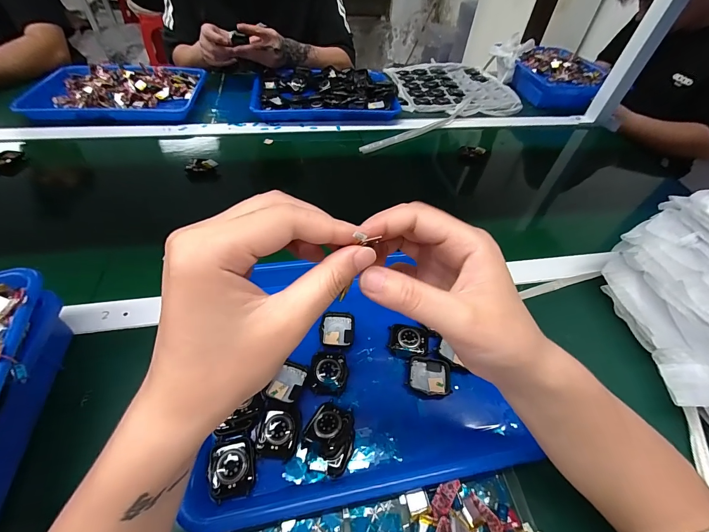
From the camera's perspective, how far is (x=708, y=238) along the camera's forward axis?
1.136 ft

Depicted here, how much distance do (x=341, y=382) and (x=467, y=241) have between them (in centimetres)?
21.1

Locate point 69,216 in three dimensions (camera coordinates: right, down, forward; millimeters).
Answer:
(-1115, -193, 1275)

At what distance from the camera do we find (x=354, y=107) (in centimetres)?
71.5

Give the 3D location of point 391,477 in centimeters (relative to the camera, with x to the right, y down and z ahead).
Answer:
(3.3, 18.8, 28.9)

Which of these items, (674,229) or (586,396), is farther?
(674,229)

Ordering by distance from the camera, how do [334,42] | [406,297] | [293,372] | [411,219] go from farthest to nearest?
[334,42], [293,372], [411,219], [406,297]

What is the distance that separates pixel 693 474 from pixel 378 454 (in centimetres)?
23.3

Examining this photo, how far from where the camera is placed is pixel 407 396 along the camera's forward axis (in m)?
0.329

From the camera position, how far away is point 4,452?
0.859ft

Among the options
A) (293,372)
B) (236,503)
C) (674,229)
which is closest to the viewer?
(236,503)

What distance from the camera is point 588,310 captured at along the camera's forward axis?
1.421 ft

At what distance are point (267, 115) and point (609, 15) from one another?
57.31 inches

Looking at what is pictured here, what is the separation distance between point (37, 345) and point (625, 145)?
1.318 meters

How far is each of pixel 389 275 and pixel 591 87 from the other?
0.964 m

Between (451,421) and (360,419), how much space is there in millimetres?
91

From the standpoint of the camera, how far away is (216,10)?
0.888 m

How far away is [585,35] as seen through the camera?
4.585 feet

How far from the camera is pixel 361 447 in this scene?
30.0 cm

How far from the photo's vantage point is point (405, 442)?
1.000 ft

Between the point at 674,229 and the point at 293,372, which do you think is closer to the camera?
the point at 293,372

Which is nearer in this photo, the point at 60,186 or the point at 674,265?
the point at 674,265

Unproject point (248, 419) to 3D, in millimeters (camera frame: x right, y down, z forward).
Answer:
(-99, 143, 303)
